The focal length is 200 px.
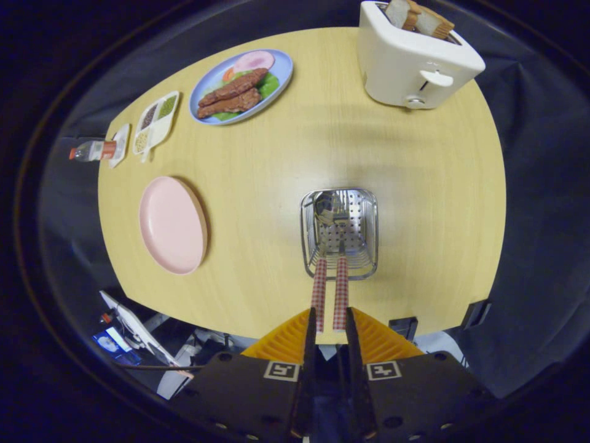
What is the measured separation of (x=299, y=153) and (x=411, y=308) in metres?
0.362

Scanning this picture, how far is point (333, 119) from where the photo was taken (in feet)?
0.856

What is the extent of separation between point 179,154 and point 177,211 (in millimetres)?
135

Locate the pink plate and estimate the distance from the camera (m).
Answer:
(173, 224), 0.356 m

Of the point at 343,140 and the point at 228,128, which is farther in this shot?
the point at 228,128

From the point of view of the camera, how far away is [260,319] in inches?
14.15

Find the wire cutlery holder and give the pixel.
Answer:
[340,234]

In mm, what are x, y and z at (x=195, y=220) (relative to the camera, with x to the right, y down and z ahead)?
(-188, -3, 337)

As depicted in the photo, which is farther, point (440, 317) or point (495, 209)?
point (440, 317)

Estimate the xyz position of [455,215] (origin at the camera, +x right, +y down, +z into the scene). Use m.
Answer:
(0.254, -0.014, 0.242)

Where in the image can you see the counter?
(426, 184)

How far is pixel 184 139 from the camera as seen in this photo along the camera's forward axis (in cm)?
32.6

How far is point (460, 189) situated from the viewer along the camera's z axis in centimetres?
23.2

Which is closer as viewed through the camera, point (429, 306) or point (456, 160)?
point (456, 160)

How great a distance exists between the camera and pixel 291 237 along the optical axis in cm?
31.0

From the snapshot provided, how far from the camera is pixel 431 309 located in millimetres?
272

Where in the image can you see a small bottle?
[91, 151]

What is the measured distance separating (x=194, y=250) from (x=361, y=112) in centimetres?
40.4

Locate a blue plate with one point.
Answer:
(284,71)

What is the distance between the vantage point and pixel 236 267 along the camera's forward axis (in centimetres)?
34.4

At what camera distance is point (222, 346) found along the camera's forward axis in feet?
5.545

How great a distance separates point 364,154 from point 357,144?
2.0cm

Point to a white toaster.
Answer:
(413, 61)
